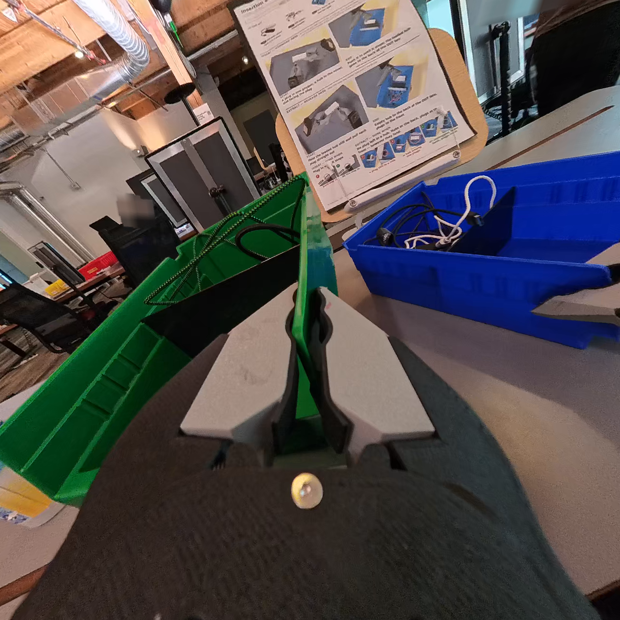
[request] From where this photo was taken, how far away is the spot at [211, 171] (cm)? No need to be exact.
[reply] The estimated depth of the spot at [211, 171] from the camera is 79 cm.
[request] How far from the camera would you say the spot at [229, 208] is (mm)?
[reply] From the lens, the spot at [229, 208] is about 834 mm away.
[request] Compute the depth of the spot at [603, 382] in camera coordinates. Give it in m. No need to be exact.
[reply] Seen from the camera, the spot at [603, 382] lies at a depth of 0.22 m.
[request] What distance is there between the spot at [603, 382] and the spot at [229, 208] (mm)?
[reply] distance from the spot at [603, 382] to the spot at [229, 208] is roughly 886 mm
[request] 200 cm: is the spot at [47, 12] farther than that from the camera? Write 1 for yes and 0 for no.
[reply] 1
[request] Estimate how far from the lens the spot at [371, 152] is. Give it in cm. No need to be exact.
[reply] The spot at [371, 152] lies at roughly 47 cm from the camera.
